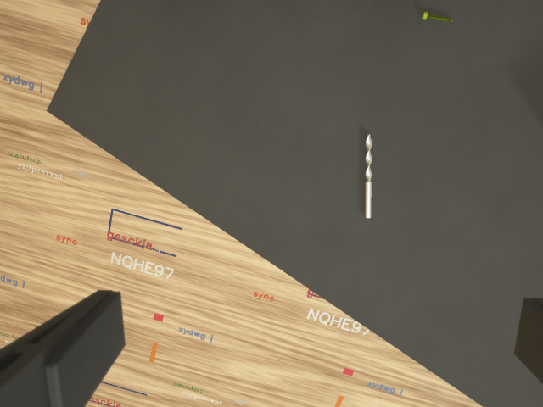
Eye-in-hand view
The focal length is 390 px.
Depth comparison between the spot at pixel (x=88, y=233) and the bolt @ (x=431, y=16): which is farther?
1) the spot at pixel (x=88, y=233)
2) the bolt @ (x=431, y=16)
1

How far is the spot at pixel (x=428, y=107) from where the picture was taken?
1) 14.0 inches
2) 3.5 inches
3) 7.0 inches
1

Is the spot at pixel (x=111, y=286) in excess of 30 inches from the lens?
1) No
2) Yes
1

Does the spot at pixel (x=268, y=318) or the spot at pixel (x=459, y=142) sit farther from the camera?
1) the spot at pixel (x=268, y=318)
2) the spot at pixel (x=459, y=142)
1

Estimate how far from the lens the spot at pixel (x=235, y=384) is.
1) 8.3 inches
2) 3.8 inches
3) 18.0 inches
3

